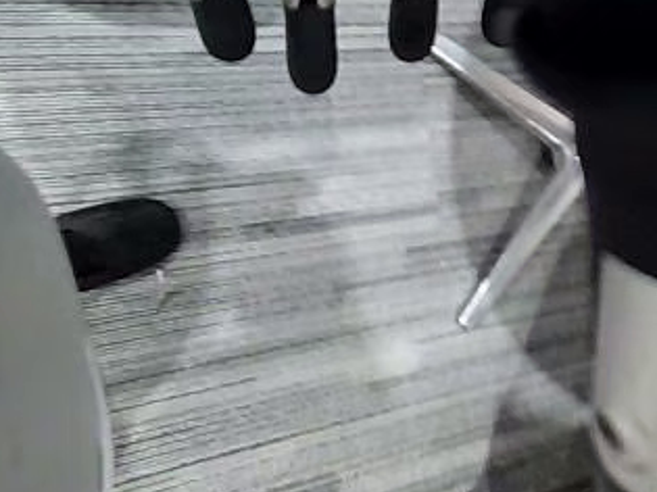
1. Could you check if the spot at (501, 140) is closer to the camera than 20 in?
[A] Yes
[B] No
B
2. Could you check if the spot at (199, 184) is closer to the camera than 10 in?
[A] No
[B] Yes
A
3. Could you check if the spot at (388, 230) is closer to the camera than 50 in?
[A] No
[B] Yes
B
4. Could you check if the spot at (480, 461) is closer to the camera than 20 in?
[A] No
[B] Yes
A
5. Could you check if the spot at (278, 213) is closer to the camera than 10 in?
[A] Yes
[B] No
B
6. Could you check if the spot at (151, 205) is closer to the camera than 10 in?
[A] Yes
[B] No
B
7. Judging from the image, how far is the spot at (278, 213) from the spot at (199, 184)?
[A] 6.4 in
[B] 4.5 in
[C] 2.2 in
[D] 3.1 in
D
